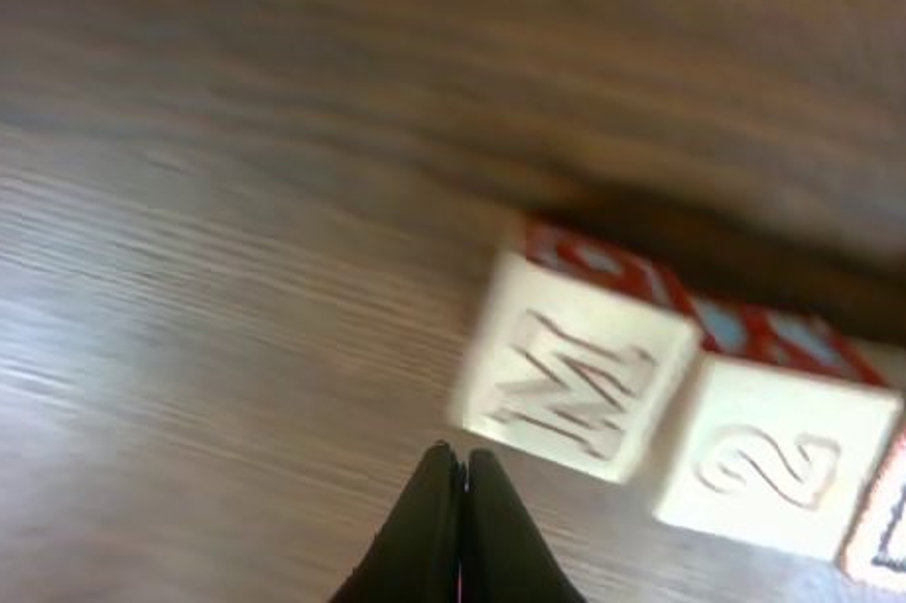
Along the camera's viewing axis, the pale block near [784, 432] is 3.8 inches out.
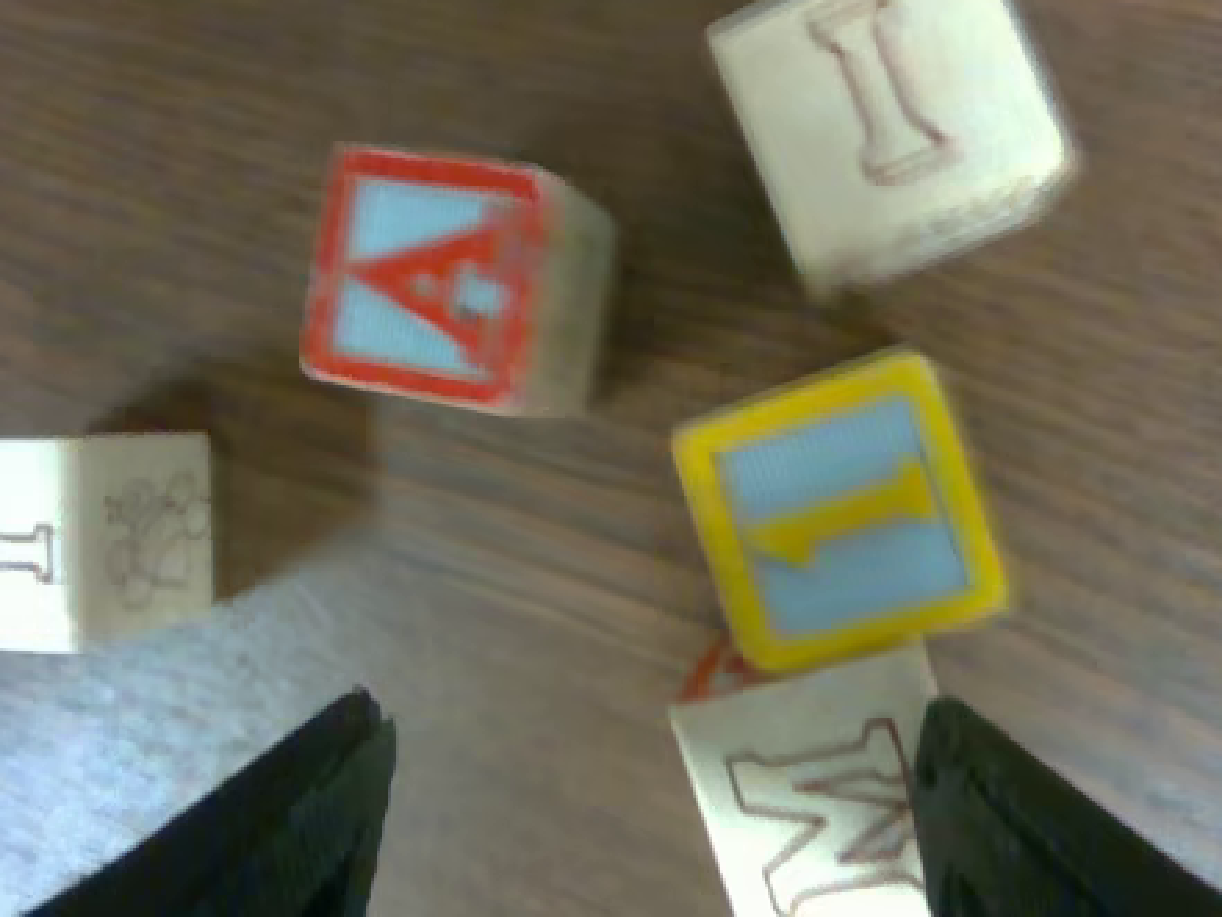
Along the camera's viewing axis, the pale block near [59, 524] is 4.9 inches out.
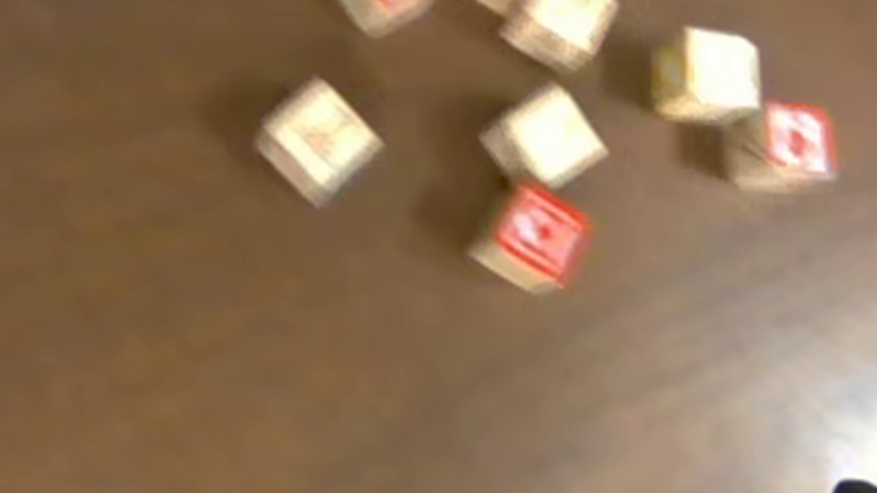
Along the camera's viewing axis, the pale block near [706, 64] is 15.0 inches out.
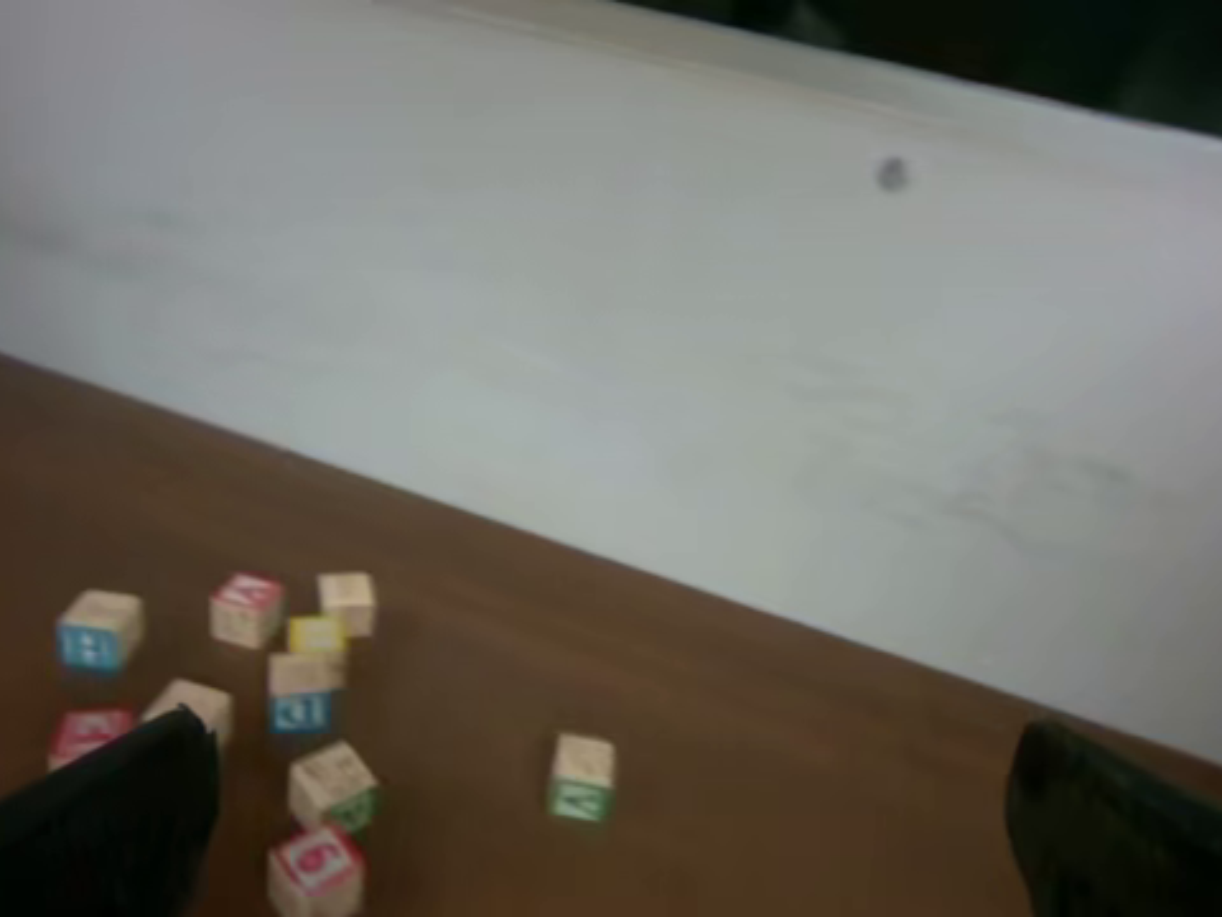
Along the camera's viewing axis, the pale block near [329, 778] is 15.6 inches out.
